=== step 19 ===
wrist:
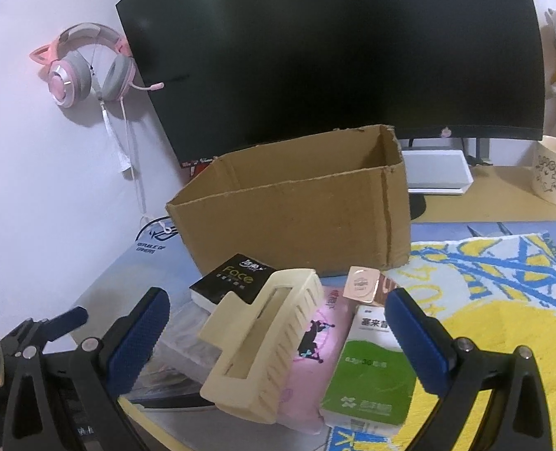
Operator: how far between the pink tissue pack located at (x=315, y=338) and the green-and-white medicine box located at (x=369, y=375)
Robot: ~47 millimetres
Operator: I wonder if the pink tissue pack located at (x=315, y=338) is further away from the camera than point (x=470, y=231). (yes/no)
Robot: No
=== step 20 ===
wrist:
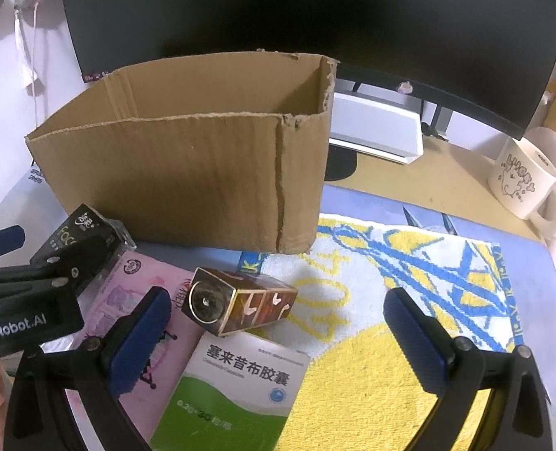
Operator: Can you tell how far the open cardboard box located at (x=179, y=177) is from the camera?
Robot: ~124 millimetres
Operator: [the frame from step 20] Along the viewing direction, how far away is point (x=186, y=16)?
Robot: ~184 millimetres
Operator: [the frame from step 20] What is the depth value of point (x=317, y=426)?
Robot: ~109 millimetres
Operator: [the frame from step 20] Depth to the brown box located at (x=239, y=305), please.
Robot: ~93 millimetres
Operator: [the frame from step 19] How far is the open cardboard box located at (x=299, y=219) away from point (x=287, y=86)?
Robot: ~198 millimetres
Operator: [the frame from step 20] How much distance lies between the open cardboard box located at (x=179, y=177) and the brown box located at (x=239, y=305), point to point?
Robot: ~73 millimetres
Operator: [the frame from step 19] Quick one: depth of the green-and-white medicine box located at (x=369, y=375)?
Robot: ~112 millimetres
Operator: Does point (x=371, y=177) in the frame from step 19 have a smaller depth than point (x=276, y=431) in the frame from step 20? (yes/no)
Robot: No
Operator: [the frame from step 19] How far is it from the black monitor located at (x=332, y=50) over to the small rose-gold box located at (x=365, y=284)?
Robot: ~263 millimetres
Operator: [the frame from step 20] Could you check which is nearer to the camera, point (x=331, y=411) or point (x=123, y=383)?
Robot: Point (x=123, y=383)
